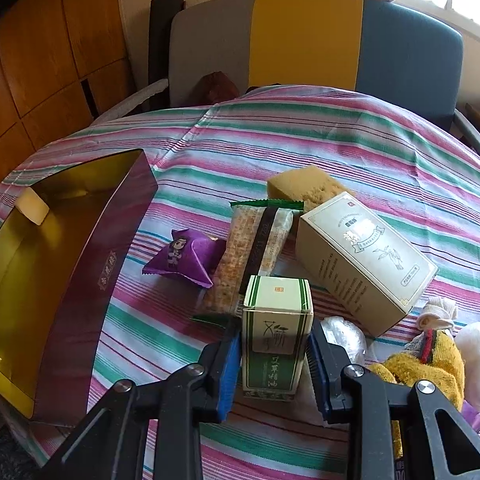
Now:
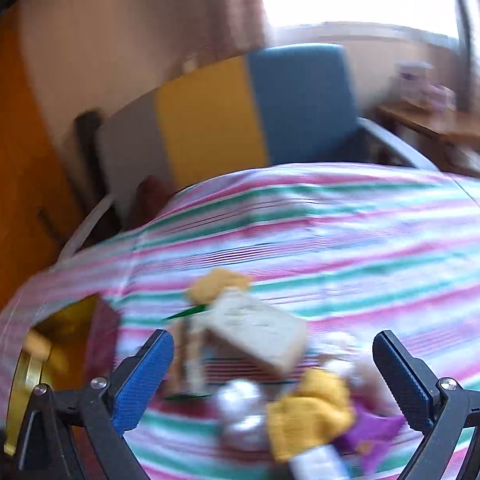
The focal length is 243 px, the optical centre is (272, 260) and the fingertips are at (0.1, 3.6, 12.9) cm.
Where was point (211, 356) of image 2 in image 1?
[278, 271]
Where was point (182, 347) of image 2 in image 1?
[248, 247]
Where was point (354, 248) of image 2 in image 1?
[454, 218]
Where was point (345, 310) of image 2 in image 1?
[443, 276]
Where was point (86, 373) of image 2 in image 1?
[88, 249]
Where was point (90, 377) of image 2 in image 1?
[90, 256]
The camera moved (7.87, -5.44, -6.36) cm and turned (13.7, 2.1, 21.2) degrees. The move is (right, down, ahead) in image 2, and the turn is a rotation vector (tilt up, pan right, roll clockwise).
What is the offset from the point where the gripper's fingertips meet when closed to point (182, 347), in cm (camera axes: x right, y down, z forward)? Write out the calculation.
In image 1: (248, 247)
Lens distortion: too large to triangulate
Depth by eye: about 22.8 cm
Right of the camera: about -9.3 cm
Down from the camera: about 9.0 cm
From the fingertips = (right, down, depth) - fingertips = (-9.3, 9.0, 22.8) - (0.1, 3.6, 12.9) = (-9.4, 5.4, 9.9) cm
If I closed now, would that point be between the fingertips? no
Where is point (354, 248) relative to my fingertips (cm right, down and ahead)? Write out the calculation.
In image 1: (454, 218)
Lens distortion: too large to triangulate
Depth by eye: about 32.0 cm
Right of the camera: about 11.3 cm
Down from the camera: about -1.7 cm
From the fingertips = (right, down, depth) - fingertips = (11.3, -1.7, 32.0) - (0.1, 3.6, 12.9) = (11.2, -5.3, 19.1) cm
If I closed now, would that point be between the fingertips? no
